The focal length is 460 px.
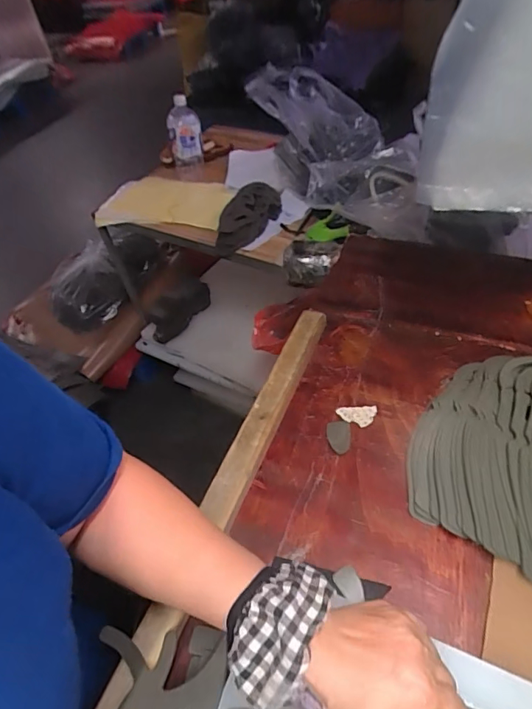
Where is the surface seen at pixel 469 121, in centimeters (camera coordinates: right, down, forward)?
(18.4, -21.2, 41.4)

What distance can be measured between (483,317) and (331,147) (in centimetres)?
71.6

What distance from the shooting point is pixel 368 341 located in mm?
600

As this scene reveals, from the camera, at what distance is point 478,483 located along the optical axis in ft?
1.41

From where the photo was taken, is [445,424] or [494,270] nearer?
[445,424]

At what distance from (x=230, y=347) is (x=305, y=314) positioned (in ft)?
2.85

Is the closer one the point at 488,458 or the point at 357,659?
the point at 357,659

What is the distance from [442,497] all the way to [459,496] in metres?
0.01

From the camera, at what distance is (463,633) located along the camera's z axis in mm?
375

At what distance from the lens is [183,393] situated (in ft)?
5.28

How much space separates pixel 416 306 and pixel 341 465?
0.857ft

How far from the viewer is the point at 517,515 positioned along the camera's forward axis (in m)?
0.40

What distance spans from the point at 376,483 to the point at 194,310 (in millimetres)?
1123

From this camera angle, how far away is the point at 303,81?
1129mm

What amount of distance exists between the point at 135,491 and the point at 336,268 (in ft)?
1.64

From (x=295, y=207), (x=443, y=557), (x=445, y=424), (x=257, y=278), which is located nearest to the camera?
(x=443, y=557)

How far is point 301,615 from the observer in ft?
0.96

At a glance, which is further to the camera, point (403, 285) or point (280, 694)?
point (403, 285)

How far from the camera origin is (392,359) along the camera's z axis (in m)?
0.57

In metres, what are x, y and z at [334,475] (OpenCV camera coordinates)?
(0.073, 0.128, 0.479)

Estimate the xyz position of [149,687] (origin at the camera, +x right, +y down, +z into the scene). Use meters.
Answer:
(-0.089, 0.255, 0.349)

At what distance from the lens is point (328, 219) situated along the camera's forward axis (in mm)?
1009

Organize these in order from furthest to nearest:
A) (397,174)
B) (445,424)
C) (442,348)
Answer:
(397,174) → (442,348) → (445,424)
